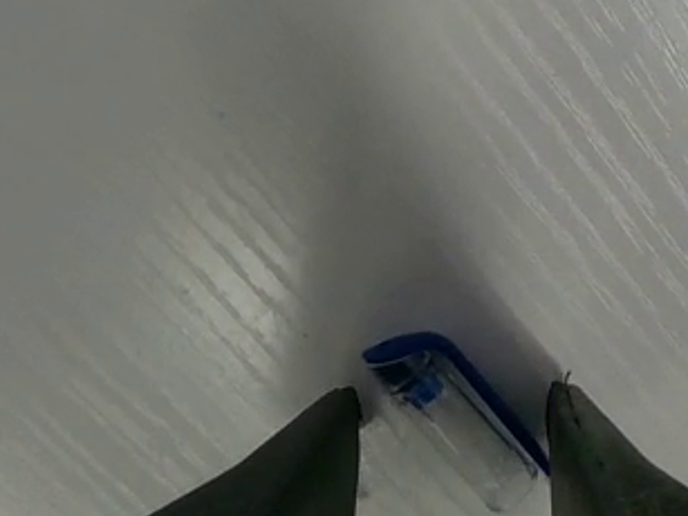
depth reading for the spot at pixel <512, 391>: 15.1 cm
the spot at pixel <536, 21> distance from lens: 12.7 cm
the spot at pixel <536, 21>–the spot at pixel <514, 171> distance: 2.3 cm
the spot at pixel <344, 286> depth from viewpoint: 14.8 cm
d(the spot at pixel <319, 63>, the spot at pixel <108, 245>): 4.7 cm
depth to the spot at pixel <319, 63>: 13.5 cm
